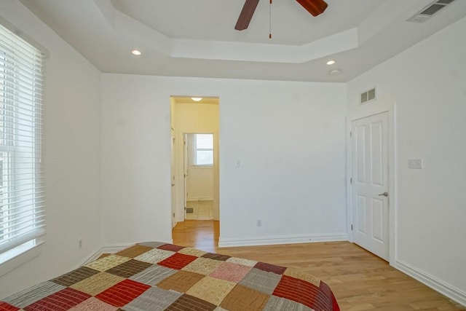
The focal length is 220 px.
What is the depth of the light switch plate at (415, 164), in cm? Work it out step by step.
Opposite edges: (407, 163), (422, 163)
Actual size ≈ 16.2 cm
Size in pixels = 422 - 407 = 15 px
Depth = focal length * actual size / size in pixels = 220 * 16.2 / 15 = 237.6 cm
